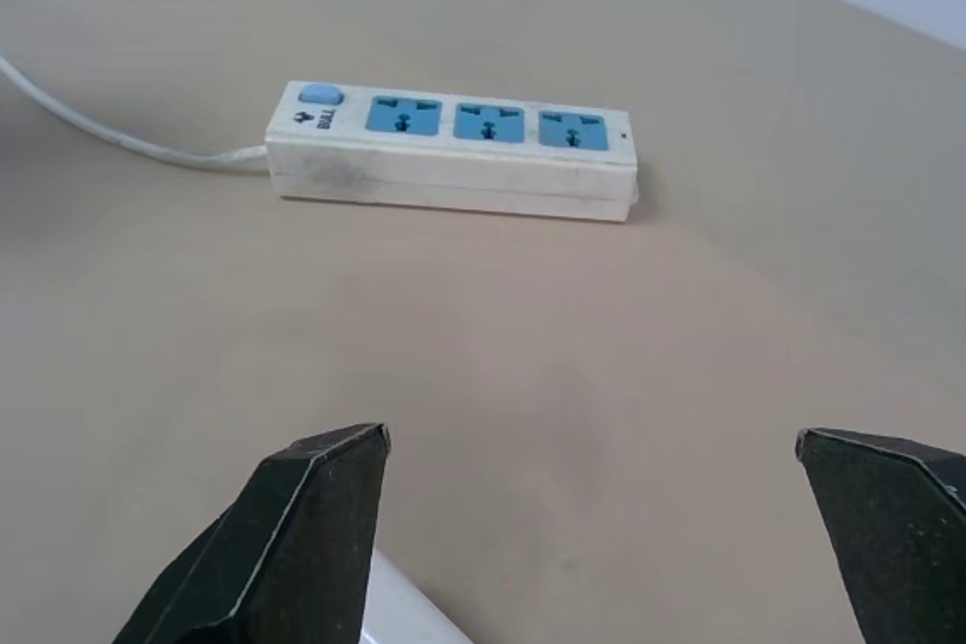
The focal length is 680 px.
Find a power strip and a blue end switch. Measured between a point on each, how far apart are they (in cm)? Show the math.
Power strip: at (364, 145), depth ≈ 30.6 cm
Blue end switch: at (573, 131), depth ≈ 33.0 cm
Difference across the image ≈ 9.7 cm
Depth difference = 33.0 − 30.6 = 2.4 cm
Distance = √(difference across the image² + depth difference²) = √(9.7² + 2.4²) = 10.0 cm
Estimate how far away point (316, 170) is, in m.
0.315
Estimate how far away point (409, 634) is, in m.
0.177
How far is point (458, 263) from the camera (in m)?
0.315
